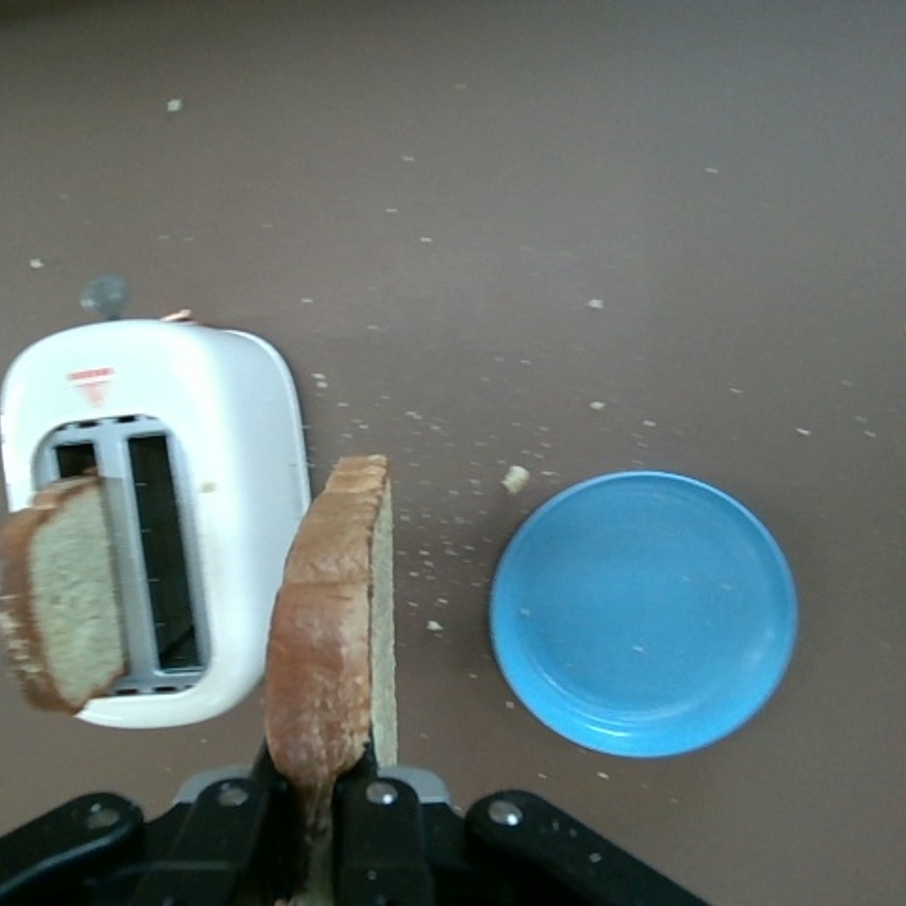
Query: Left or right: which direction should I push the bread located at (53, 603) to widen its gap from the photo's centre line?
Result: left
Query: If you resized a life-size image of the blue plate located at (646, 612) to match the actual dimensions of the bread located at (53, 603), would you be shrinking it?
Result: yes
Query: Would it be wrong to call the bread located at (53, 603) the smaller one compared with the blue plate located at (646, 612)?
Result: no
